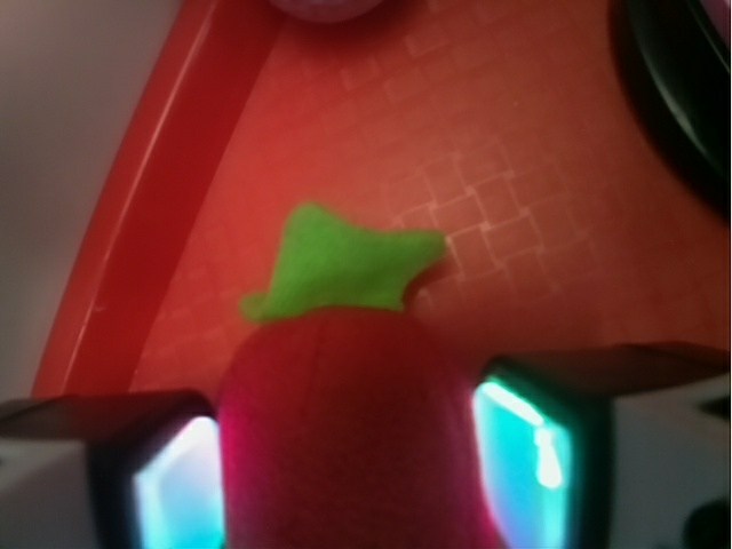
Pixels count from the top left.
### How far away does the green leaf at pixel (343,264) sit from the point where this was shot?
79 millimeters

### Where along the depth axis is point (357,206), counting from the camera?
88 millimeters

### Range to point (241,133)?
97 millimeters

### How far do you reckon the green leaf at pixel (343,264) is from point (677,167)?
70 millimeters

